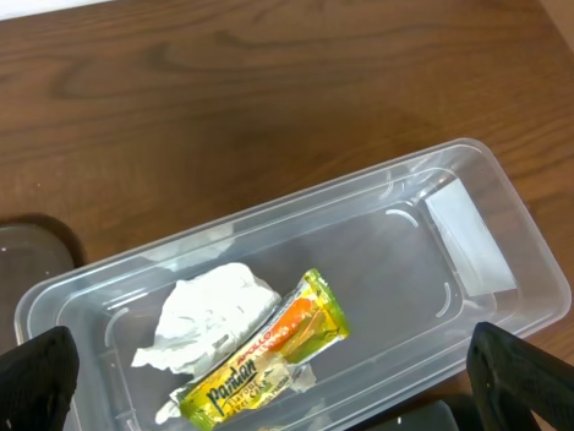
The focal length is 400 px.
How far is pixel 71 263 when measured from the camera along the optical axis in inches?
12.07

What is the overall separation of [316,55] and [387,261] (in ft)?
0.717

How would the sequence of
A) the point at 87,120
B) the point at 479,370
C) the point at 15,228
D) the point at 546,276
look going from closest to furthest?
the point at 479,370
the point at 546,276
the point at 15,228
the point at 87,120

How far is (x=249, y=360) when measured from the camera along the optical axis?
0.911ft

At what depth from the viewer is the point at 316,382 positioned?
31.2 cm

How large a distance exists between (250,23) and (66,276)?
31.4cm

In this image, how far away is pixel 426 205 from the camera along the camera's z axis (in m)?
0.352

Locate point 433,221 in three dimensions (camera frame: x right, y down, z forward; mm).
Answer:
(128, 5, 354)

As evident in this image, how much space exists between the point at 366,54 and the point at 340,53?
0.028 meters

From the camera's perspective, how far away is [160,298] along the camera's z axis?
30.9 centimetres

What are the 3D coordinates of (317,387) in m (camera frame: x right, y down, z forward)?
(0.024, 0.134, 0.311)

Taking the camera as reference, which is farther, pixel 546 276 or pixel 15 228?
pixel 15 228

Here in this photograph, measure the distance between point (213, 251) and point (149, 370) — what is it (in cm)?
10.0

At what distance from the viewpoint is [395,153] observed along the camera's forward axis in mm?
387

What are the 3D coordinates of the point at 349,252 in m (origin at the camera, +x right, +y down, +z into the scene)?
(0.054, 0.032, 0.349)

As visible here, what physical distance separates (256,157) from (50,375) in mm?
294

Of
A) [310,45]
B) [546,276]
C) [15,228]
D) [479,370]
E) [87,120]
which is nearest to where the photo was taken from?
[479,370]

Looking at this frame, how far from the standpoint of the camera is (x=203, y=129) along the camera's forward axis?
14.34 inches

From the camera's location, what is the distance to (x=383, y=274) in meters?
0.348

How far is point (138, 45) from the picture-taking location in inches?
14.98

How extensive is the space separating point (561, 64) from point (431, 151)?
293 millimetres

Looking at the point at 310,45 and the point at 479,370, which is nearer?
the point at 479,370

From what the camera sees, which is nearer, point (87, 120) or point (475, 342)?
point (475, 342)
